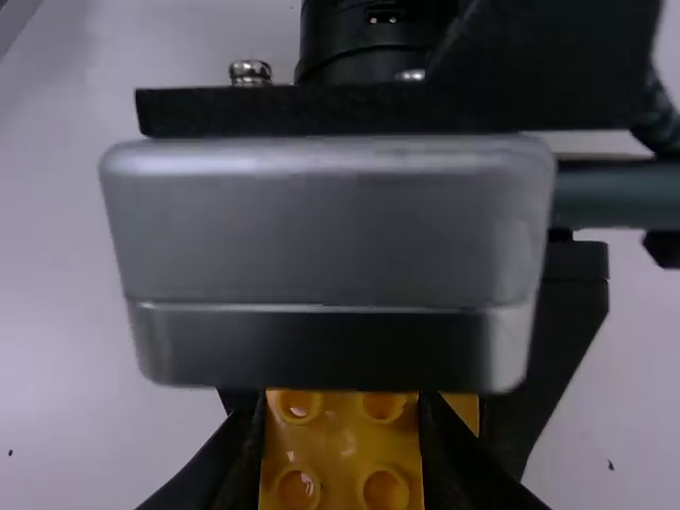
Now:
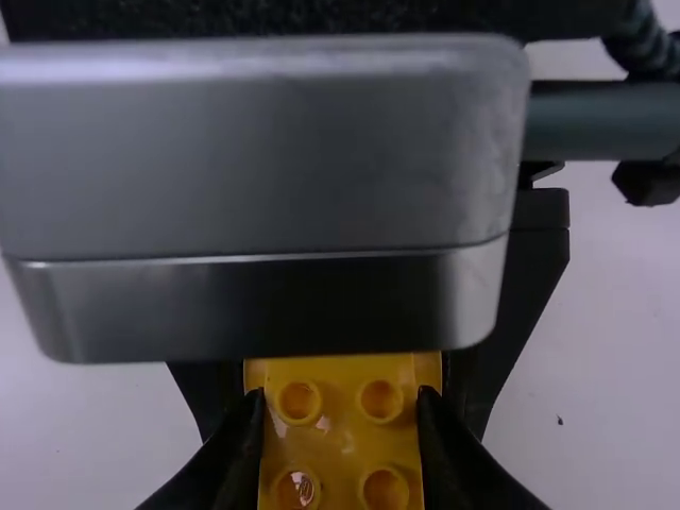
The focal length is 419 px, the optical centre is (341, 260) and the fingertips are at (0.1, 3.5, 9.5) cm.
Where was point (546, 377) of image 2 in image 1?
[595, 421]
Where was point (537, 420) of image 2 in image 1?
[586, 463]
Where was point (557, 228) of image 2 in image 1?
[596, 280]
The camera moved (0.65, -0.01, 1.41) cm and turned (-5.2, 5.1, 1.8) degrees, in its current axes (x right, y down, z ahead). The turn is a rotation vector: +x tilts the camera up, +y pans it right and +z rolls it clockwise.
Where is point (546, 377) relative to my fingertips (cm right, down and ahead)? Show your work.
In image 1: (595, 421)
Lens distortion: small, but the shift is too small to rely on once the turn is undone
Depth by eye ≈ 14.0 cm
Right of the camera = (x - centre x) × depth / focal length = (546 - 341) × 14.0 / 419 = 6.8 cm
Down from the camera = (y - centre y) × depth / focal length = (377 - 260) × 14.0 / 419 = 3.9 cm
From the fingertips = (right, down, depth) - fingertips = (6.8, 3.9, 14.0) - (0.1, 3.5, 9.5) = (6.7, 0.4, 4.5) cm
Between the fingers? no
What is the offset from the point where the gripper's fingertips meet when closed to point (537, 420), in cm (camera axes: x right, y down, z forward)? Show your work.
In image 1: (586, 463)
Lens distortion: small
Without the rotation = (586, 463) rotated by (5.2, -5.1, -1.8) degrees = (536, 404)
Parallax in y = 404 - 420 = -16 px
Pixels from centre = 404 - 260 = 144 px
Depth = (focal length × move down - pixels from centre × move ahead) / parallax = (419 × (-0.01) - 144 × 1.41) / (-16) = (-4.19 - 203.04) / (-16) = -207.23 / (-16) = 13.0 cm
Right of the camera = (x - centre x) × depth / focal length = (537 - 341) × 13.0 / 419 = 6.1 cm
Down from the camera = (y - centre y) × depth / focal length = (420 - 260) × 13.0 / 419 = 5.0 cm
From the fingertips = (right, down, depth) - fingertips = (6.1, 5.0, 13.0) - (0.1, 3.5, 9.5) = (6.0, 1.5, 3.5) cm
Between the fingers? no
